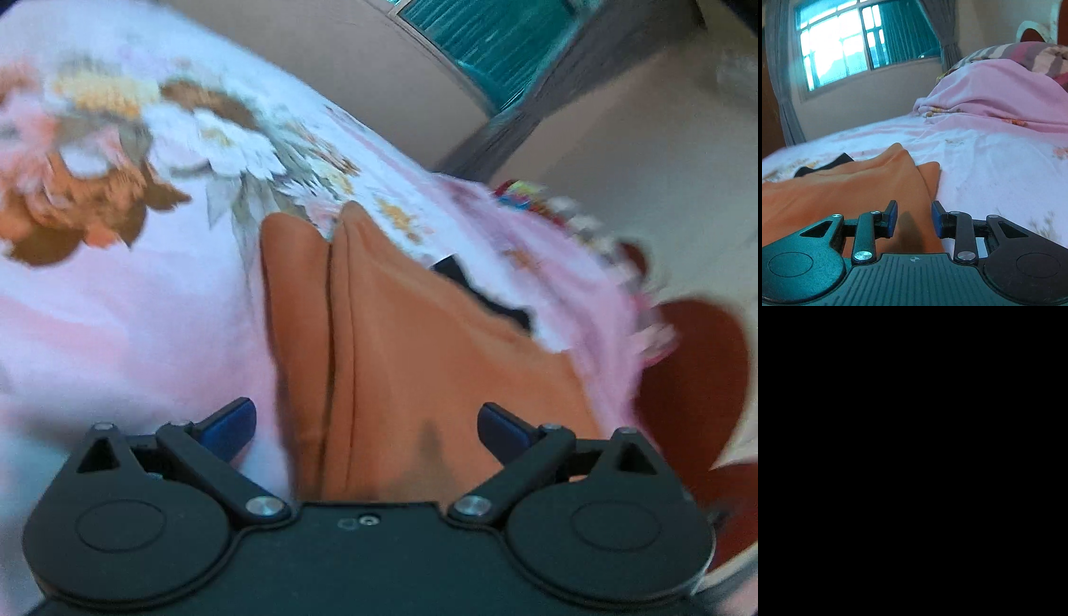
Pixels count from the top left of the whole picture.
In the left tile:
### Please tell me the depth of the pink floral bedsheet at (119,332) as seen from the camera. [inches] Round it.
4

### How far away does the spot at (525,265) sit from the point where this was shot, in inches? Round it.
30

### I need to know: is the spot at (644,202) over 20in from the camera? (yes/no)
yes

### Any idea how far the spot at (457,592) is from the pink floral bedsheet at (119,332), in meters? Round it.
0.12

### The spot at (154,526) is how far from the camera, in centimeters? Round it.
5

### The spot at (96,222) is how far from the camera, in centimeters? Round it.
11

